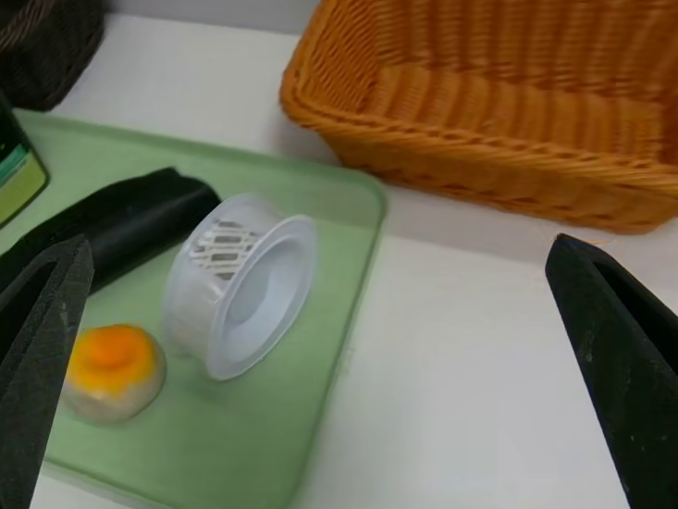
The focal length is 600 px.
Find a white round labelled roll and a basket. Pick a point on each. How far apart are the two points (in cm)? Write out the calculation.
White round labelled roll: at (242, 270), depth: about 30.5 cm
Basket: at (562, 94), depth: about 46.9 cm
Offset across the image: about 28.3 cm
Depth offset = 46.9 - 30.5 = 16.4 cm
Straight-line distance = sqrt(offset across the image^2 + depth offset^2) = sqrt(28.3^2 + 16.4^2) = 32.7 cm
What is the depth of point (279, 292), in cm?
37.4
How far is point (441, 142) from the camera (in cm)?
35.2
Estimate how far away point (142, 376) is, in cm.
35.5
